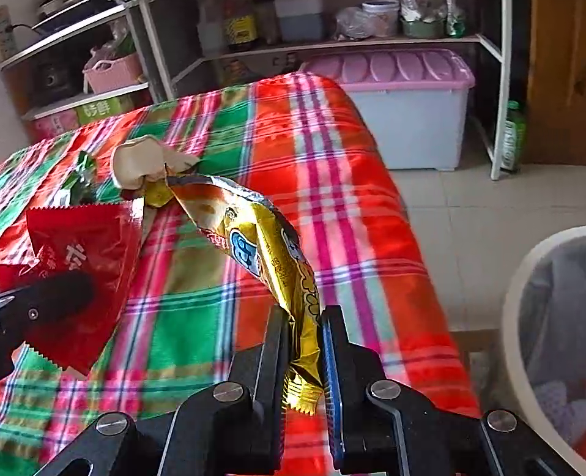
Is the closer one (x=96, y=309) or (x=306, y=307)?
(x=306, y=307)

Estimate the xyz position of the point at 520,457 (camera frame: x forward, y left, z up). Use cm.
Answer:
(5.3, -4.2, -4.2)

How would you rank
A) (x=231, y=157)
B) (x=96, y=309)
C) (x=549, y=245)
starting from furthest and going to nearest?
(x=231, y=157)
(x=549, y=245)
(x=96, y=309)

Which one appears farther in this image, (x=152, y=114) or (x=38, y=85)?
(x=38, y=85)

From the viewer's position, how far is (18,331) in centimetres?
11.2

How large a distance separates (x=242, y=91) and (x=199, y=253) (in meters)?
0.30

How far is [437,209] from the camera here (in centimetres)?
100.9

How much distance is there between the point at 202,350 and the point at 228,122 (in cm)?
30.4

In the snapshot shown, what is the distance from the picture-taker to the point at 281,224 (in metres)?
0.13

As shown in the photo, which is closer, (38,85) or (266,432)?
(266,432)

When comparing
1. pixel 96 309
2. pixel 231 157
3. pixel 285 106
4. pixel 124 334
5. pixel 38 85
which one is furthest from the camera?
pixel 38 85

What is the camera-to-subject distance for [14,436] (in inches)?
6.28

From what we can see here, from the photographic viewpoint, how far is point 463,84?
0.90 meters

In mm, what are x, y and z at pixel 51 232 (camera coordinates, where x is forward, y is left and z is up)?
(164, 123, 2)

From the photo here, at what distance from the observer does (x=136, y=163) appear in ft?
0.92

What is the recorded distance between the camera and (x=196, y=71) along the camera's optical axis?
1219 mm

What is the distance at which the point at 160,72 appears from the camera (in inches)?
40.24

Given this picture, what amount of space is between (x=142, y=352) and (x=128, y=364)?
0.01 metres

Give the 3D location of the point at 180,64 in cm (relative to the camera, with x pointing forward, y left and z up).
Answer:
(111.3, 37.5, 56.8)

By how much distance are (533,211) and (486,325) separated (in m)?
0.44

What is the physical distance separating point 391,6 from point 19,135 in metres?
1.48

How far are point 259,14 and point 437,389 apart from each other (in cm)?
129.9

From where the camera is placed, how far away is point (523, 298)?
24.4 centimetres
